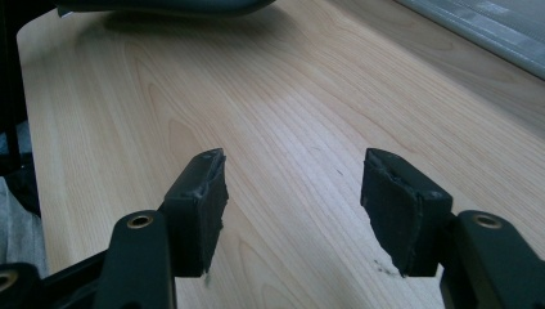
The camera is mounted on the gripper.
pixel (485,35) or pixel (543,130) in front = Pixel (543,130)
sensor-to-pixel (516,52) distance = 20 centimetres
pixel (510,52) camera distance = 20 centimetres
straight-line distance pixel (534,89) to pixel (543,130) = 3 centimetres
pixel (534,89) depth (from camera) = 19 centimetres
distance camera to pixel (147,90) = 27 centimetres
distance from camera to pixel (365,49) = 24 centimetres
